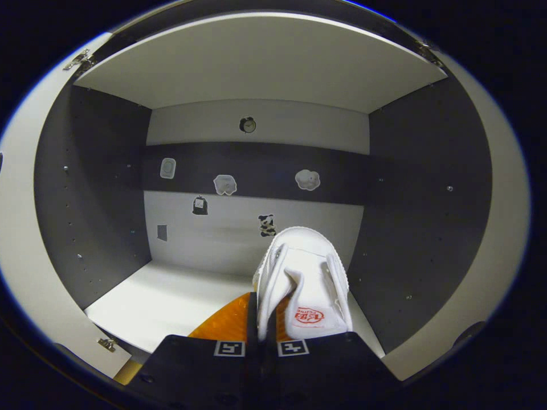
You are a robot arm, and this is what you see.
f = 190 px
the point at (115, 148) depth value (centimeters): 23.0
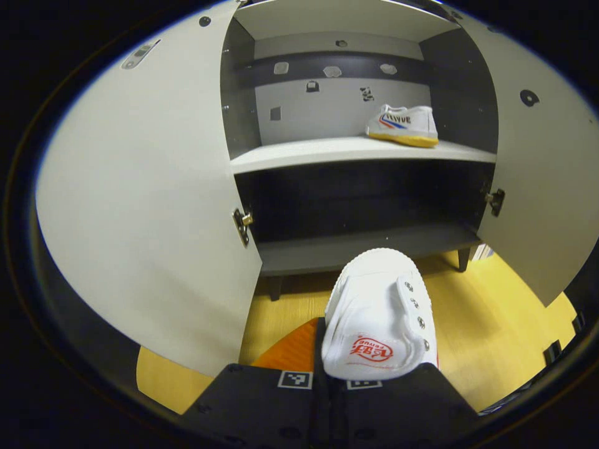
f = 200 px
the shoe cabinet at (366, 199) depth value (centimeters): 53.0
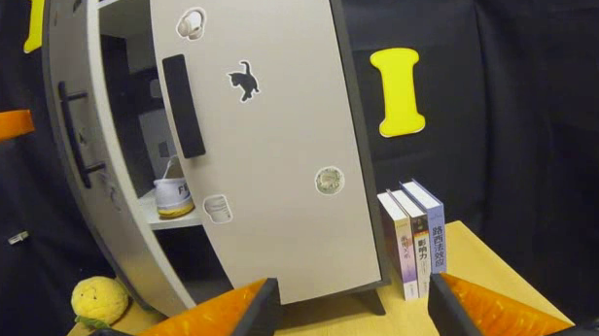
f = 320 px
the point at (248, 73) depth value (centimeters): 37.2
